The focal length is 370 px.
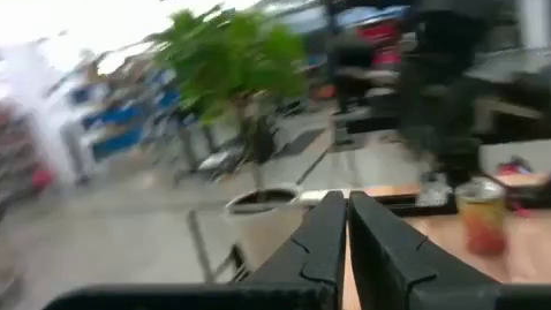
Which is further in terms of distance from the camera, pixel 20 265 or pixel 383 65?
pixel 20 265

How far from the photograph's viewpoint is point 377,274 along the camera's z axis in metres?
0.073

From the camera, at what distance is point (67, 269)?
3.249 m

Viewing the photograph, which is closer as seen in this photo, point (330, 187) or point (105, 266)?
point (105, 266)

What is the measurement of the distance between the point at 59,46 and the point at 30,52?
13.97 inches

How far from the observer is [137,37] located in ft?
16.322

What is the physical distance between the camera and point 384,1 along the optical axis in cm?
122.9

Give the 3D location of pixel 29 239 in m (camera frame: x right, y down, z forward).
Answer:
(-2.583, 0.885, 4.224)

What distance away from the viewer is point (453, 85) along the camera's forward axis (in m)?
0.291

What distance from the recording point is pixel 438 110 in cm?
29.0

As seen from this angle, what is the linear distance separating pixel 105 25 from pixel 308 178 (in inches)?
130.21

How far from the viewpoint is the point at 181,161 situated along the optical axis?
17.973ft

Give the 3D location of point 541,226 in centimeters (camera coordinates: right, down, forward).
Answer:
(44.6, 12.1, 58.5)

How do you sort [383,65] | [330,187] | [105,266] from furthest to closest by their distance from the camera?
[330,187], [105,266], [383,65]

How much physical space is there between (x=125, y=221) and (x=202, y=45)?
154.09 inches

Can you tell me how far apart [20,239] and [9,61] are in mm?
2185

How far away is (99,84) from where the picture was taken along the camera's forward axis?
5215 millimetres

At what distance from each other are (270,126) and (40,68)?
3.058 metres

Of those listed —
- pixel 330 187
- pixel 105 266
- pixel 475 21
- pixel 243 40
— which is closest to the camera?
pixel 475 21

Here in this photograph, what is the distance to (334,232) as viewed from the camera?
0.077 m

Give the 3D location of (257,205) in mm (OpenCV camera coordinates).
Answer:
(-28, 87, 652)

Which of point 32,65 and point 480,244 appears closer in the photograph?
point 480,244

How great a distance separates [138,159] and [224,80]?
5404 mm
